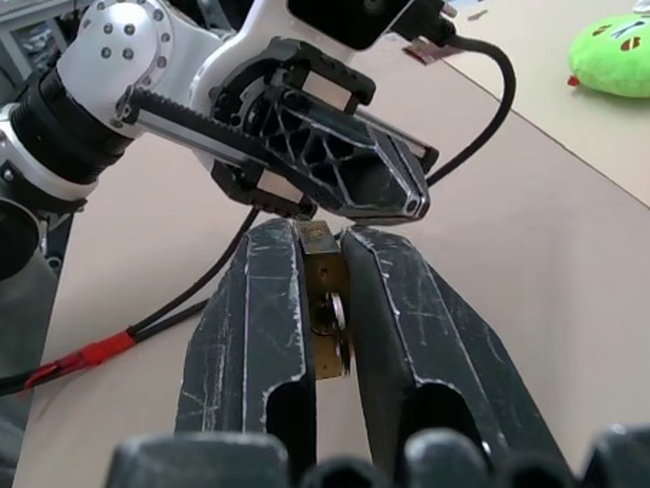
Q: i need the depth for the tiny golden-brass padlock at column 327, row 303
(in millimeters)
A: 94
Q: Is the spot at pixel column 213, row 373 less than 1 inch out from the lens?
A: no
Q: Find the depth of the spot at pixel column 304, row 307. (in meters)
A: 0.070
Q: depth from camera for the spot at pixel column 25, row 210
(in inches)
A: 11.5
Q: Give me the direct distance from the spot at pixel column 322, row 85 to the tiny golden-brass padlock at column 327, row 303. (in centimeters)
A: 12.1
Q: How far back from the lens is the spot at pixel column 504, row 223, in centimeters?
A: 36.5
